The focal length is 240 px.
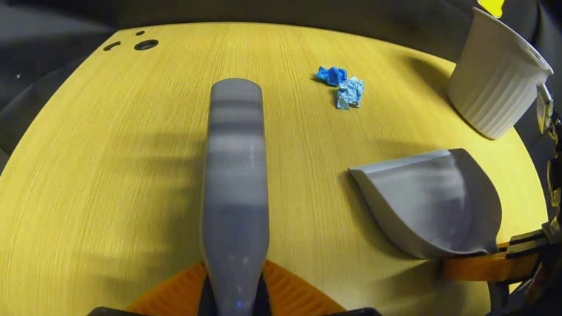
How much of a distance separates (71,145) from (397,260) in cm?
41.1

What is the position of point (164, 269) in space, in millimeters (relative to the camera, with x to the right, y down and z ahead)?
(-93, 109, 161)

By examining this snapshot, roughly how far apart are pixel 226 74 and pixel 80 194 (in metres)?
0.286

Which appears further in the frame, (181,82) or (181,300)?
(181,82)

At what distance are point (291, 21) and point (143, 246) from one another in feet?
1.932

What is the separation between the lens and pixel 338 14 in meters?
0.470

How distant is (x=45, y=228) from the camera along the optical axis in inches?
5.67

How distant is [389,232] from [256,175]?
16.4cm

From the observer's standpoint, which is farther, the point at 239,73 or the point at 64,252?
the point at 239,73

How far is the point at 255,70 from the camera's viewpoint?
364mm

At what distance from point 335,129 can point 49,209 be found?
14.38 inches

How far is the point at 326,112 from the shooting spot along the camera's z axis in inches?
12.66

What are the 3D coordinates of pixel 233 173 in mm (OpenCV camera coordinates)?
(-24, 9, 120)

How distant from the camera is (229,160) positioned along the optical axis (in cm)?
12.3

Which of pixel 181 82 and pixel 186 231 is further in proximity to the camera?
pixel 181 82

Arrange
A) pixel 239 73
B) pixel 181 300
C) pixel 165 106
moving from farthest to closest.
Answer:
pixel 239 73 > pixel 165 106 > pixel 181 300

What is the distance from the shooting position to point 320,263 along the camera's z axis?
0.191 m

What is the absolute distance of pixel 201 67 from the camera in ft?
1.153

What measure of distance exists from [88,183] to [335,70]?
15.51 inches

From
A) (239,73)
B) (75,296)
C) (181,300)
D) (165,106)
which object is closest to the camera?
(181,300)

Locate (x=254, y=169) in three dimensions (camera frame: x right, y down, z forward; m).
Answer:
(-0.014, 0.007, 0.125)

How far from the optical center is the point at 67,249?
0.141 m

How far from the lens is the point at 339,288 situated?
177 mm
